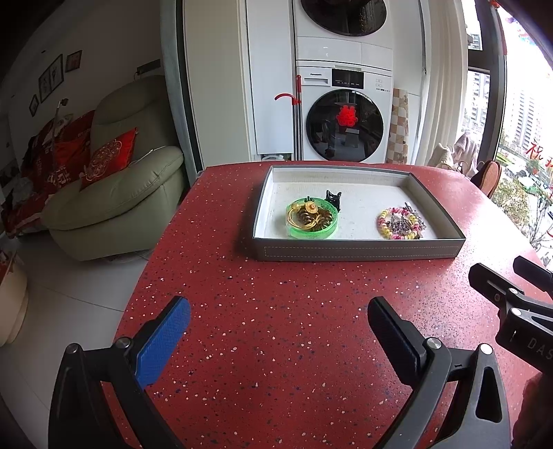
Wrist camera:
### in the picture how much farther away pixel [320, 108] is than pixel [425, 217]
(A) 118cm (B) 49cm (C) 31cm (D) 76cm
(D)

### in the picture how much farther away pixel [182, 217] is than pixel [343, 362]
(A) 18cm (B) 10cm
(A)

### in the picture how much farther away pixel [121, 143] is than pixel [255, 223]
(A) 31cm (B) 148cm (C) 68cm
(C)

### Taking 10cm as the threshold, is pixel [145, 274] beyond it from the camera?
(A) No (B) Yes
(B)

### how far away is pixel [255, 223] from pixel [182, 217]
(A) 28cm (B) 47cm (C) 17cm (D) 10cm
(C)

